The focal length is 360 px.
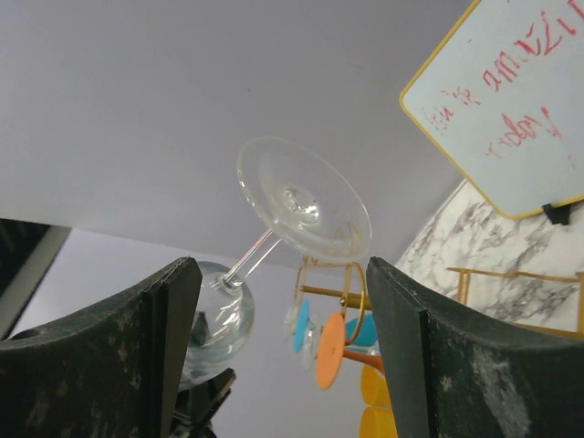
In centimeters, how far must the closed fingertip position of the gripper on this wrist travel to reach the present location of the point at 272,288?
92.1

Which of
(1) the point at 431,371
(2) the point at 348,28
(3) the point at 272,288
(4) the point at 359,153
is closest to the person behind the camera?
(1) the point at 431,371

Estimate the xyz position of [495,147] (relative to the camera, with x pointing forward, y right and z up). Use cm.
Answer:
(51.9, 29.3, 10.9)

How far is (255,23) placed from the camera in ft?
1.838

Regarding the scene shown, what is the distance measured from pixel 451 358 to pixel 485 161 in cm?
56.1

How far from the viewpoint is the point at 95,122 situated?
0.709 meters

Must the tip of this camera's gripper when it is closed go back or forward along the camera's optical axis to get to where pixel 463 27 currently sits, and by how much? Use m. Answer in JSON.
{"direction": "forward", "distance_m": 0.293}

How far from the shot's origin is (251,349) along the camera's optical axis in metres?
0.922

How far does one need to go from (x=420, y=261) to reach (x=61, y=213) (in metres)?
0.936

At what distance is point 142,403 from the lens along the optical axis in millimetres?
95

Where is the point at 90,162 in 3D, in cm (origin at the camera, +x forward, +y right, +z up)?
(79.2, -45.6, 13.1)

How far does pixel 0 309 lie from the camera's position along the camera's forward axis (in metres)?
2.435

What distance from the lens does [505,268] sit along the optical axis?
23.83 inches

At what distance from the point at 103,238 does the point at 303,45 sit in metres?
0.770

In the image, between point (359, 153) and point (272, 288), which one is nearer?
point (359, 153)

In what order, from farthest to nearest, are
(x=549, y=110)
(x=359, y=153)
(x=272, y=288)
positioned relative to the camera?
(x=272, y=288) > (x=359, y=153) > (x=549, y=110)

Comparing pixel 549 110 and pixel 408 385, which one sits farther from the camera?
pixel 549 110

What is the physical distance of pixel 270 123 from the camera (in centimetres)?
70.4

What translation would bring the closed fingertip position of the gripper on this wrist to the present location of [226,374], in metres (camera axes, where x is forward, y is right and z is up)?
(0.160, -0.053, -0.113)

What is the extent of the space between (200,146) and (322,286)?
1.871 feet

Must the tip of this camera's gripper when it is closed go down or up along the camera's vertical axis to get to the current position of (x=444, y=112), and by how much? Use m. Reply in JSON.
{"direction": "up", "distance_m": 0.188}

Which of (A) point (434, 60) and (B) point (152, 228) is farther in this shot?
(B) point (152, 228)

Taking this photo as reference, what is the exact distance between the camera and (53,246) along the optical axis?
9.133ft

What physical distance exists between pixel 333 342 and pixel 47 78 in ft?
2.218

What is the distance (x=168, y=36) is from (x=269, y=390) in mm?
786

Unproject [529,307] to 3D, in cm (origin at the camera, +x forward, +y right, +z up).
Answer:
(53.9, 35.8, -13.0)

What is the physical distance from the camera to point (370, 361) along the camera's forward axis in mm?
349
